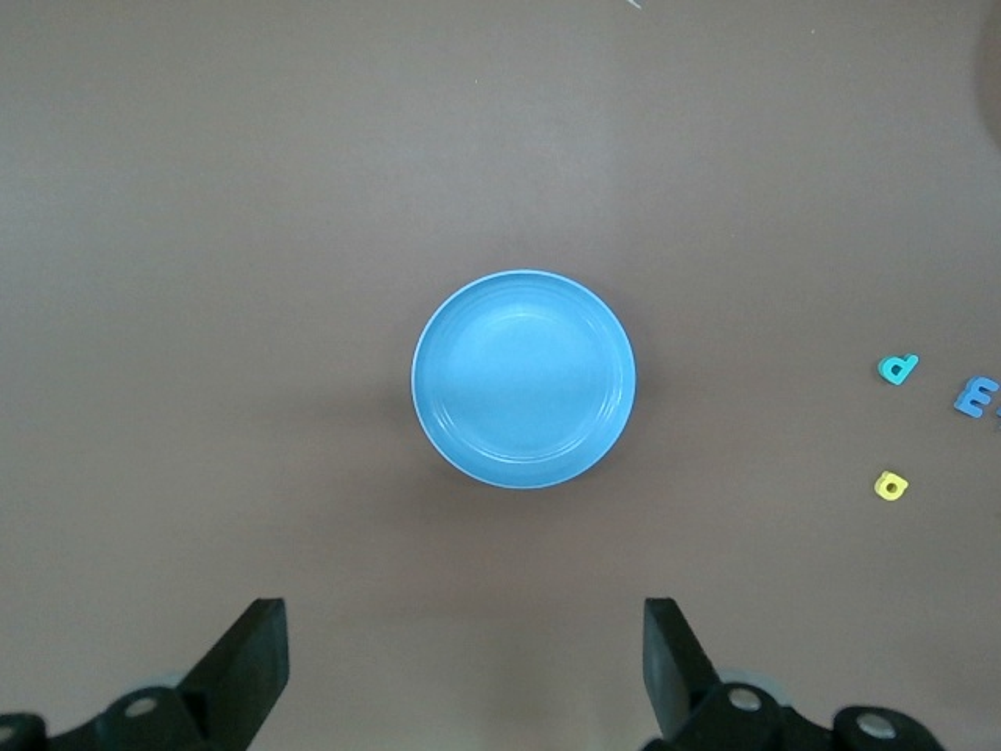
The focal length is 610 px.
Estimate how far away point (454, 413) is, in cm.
55.6
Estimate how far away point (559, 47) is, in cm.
50.3
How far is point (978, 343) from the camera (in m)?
0.56
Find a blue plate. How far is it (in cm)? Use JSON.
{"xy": [523, 379], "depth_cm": 55.3}
